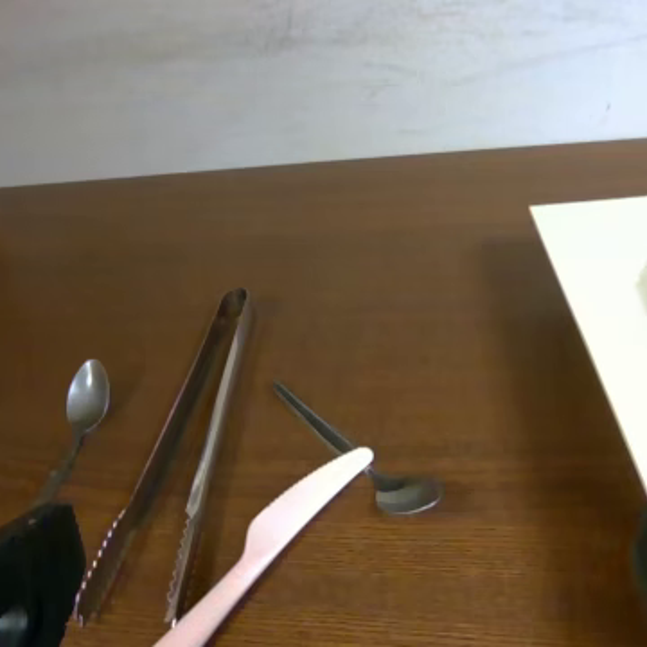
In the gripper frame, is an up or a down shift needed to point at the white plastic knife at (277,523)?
Down
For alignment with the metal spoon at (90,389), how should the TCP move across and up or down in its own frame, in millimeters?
161 millimeters left, 114 millimeters down
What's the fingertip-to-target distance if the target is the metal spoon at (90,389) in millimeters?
About 297 millimeters
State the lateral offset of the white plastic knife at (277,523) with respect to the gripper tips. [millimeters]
39 millimeters left
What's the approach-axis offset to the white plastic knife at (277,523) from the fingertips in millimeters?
About 135 millimeters
